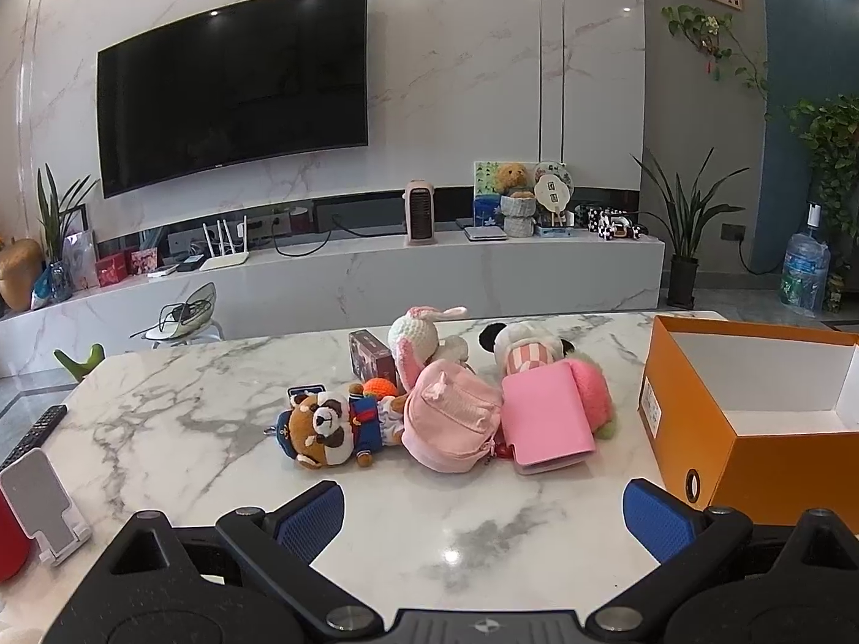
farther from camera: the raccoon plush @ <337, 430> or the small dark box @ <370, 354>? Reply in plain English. In this photo, of the raccoon plush @ <337, 430> and the small dark box @ <370, 354>, the more distant one is the small dark box.
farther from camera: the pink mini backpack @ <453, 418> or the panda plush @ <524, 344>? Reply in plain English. In this photo, of the pink mini backpack @ <453, 418> and the panda plush @ <524, 344>, the more distant one is the panda plush.
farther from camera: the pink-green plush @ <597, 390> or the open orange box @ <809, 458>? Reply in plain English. In this photo, of the pink-green plush @ <597, 390> and the open orange box @ <809, 458>, the more distant one is the pink-green plush.
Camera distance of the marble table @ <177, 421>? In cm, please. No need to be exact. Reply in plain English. The marble table @ <177, 421> sits 47 centimetres from the camera.
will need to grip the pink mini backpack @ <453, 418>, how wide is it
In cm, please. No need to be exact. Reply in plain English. The real-world width of the pink mini backpack @ <453, 418> is close to 9 centimetres.
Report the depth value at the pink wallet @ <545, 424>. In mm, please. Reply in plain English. The range from the camera to the pink wallet @ <545, 424> is 418 millimetres.
